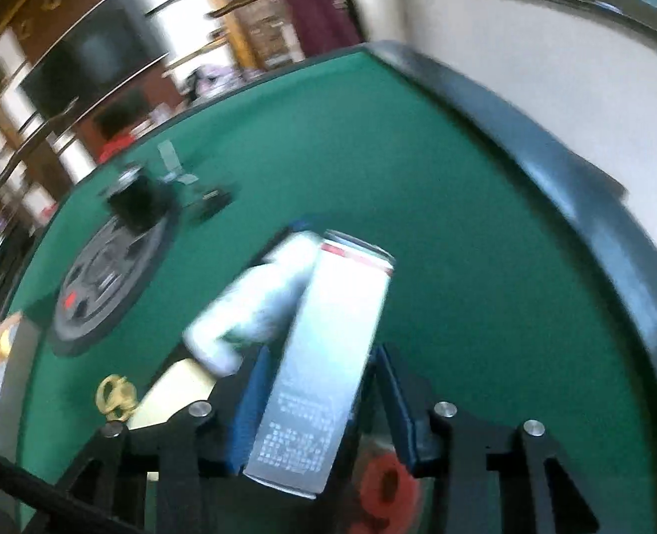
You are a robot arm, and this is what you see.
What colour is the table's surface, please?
Dark green
I'd like to know the distance between the spot at column 257, row 300 and point column 366, row 442. I need it in cm. Round it. Leave out the unit.
8
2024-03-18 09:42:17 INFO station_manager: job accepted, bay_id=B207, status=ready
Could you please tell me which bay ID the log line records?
The log line records the bay ID B207.
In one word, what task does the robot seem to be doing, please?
Grasping
What's the 3D distance the long grey box at column 331, row 346 to point column 87, row 112? I need it in cm. Round it. Leave out the unit.
252
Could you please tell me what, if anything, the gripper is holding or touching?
There is a long, pale silvery box between the gripper's jaws.
Of point column 366, row 442 and the spot at column 257, row 300, which sits deeper in the scene?
spot at column 257, row 300
